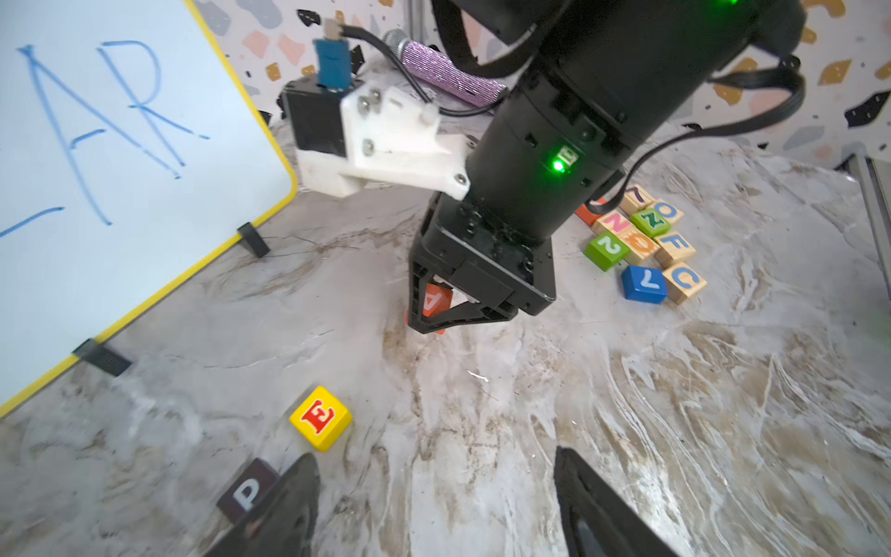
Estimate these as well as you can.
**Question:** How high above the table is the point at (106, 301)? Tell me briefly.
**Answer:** It's 3.6 cm up.

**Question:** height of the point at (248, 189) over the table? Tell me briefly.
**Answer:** It's 4.4 cm up.

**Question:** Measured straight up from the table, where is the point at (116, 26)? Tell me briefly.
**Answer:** Its height is 15.6 cm.

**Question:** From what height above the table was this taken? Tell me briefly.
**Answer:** The camera is at 24.2 cm.

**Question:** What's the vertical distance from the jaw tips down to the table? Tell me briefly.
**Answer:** The tips are 13.5 cm up.

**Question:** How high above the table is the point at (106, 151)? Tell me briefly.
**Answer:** It's 10.5 cm up.

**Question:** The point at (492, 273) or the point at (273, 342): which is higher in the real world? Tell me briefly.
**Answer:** It's the point at (492, 273).

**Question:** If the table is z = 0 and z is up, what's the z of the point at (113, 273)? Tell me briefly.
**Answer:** It's 4.7 cm up.

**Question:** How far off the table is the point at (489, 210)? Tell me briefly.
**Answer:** Its height is 14.2 cm.

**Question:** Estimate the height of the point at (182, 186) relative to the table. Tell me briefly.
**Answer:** It's 6.9 cm up.

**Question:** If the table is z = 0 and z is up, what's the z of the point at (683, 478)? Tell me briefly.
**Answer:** Its height is 0.0 cm.

